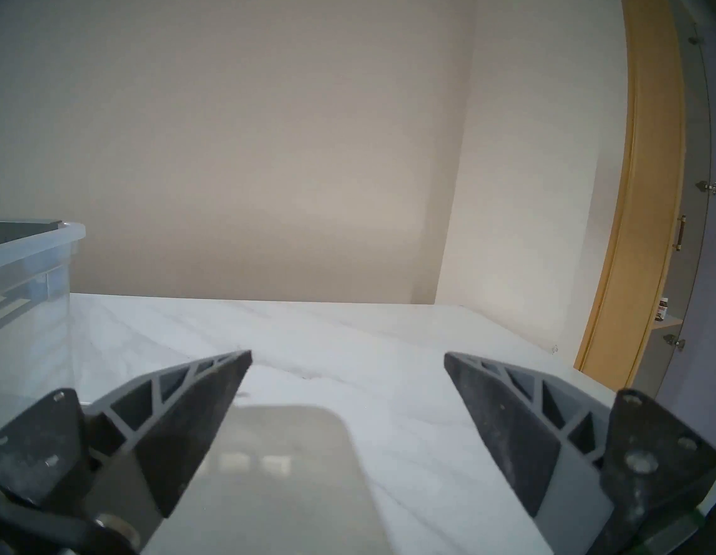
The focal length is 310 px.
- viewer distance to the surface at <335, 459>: 34.0 cm
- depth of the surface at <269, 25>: 79.8 cm
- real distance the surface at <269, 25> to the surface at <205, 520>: 113.0 cm
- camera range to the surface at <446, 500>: 29.8 cm
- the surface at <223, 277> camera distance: 95.8 cm
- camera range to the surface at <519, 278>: 84.1 cm
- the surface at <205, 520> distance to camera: 23.6 cm
